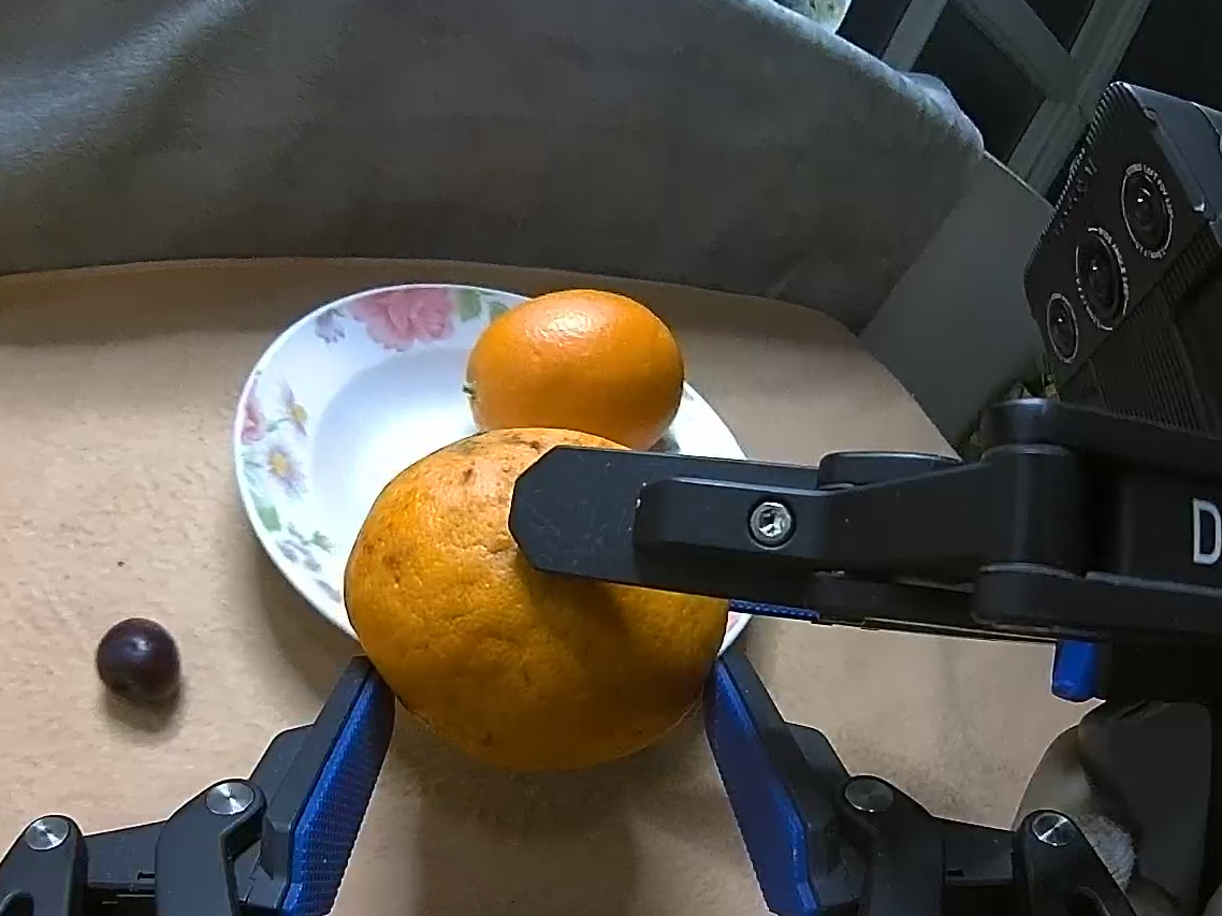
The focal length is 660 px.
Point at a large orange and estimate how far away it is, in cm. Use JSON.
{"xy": [536, 672], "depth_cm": 9.8}
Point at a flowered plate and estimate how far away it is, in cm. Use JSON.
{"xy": [350, 396], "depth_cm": 22.2}
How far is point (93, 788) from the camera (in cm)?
12.5
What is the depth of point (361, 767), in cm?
9.7
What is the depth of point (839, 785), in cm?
7.8
